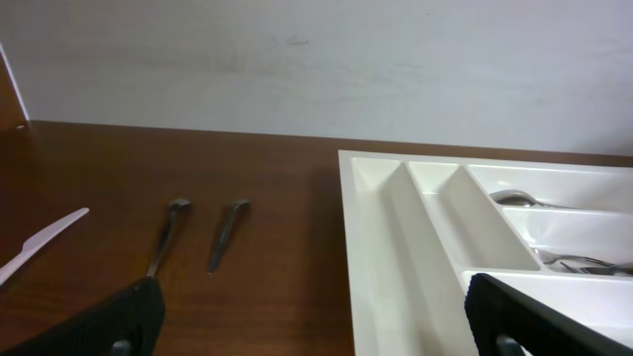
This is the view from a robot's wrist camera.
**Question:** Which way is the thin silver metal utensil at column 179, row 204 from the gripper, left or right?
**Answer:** left

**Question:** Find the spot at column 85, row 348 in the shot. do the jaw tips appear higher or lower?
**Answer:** higher

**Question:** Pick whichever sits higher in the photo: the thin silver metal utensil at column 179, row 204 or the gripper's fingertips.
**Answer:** the thin silver metal utensil at column 179, row 204

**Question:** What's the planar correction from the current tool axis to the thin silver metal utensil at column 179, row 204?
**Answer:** left by 18 cm, then down by 14 cm

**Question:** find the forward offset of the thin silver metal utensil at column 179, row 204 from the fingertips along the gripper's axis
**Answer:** 28 cm

